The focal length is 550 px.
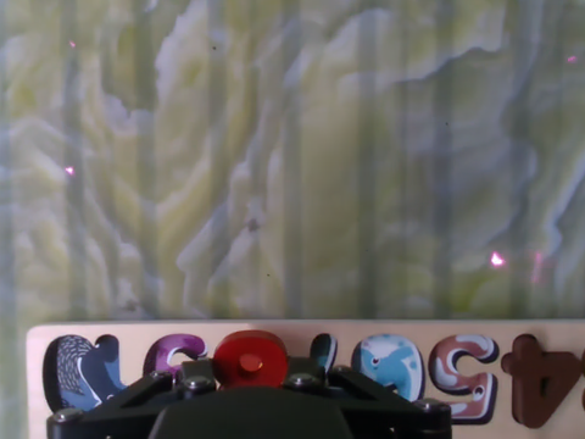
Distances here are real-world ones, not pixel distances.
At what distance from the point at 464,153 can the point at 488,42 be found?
5.6 cm

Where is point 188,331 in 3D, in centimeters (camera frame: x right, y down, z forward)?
(-5.4, 5.8, 28.5)

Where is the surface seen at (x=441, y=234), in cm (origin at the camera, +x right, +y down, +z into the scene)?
(7.7, 0.8, 29.0)

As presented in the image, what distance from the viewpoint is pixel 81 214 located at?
28.5 centimetres

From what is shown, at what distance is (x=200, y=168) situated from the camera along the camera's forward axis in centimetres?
28.5

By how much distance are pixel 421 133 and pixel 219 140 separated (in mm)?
103

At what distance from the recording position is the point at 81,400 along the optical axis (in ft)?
0.94

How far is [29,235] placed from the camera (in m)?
0.28

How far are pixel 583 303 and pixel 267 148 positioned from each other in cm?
18.0

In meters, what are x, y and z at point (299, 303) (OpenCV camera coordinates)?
(0.003, 0.044, 0.291)

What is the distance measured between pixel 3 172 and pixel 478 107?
0.814 feet

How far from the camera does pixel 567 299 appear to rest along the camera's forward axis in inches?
11.54

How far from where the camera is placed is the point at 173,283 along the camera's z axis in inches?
11.39

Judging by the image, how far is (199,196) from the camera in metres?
0.29

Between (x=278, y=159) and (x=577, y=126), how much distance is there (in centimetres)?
15.1

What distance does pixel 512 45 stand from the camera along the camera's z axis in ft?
0.93

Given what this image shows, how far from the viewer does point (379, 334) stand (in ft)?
0.94

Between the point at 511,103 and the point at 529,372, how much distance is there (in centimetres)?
13.5
